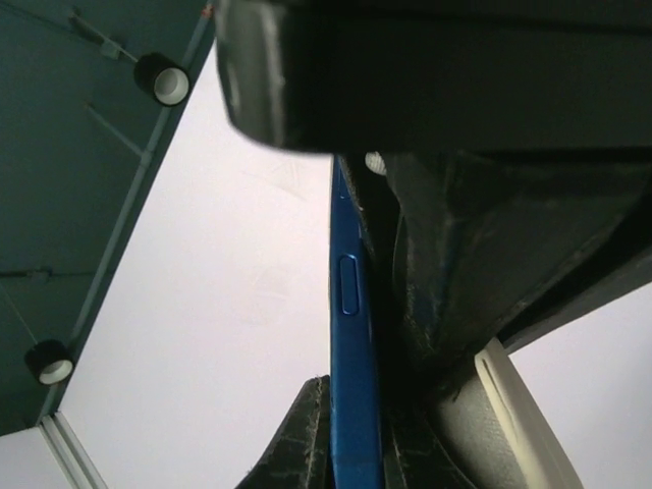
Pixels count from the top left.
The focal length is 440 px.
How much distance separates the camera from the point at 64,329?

~226.3 centimetres

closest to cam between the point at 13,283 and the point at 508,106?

The point at 508,106

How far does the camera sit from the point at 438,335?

~6.6 centimetres

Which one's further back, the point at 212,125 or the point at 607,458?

The point at 212,125

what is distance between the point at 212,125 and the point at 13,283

~187.5 centimetres

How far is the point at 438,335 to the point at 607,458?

~40.3 centimetres

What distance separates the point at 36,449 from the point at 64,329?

~169.7 centimetres

